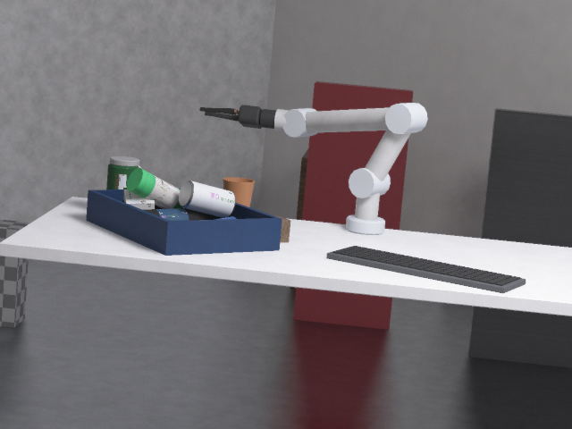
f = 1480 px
Query: between point (519, 415) and the bottle at (154, 189) which is further from camera
Result: Point (519, 415), it's more distant.
Query: Tell me the distance from the viewpoint to point (173, 171).
Result: Looks like 7.02 meters.
Query: Please tell me the depth of the can at (206, 199) as seen from the camera.
Result: 3.46 meters from the camera.
Query: For this image, is point (509, 117) less than 3 meters away from the camera? True or false?
Result: false
Query: How far off is point (519, 415) from point (507, 291)?
Result: About 1.64 meters.
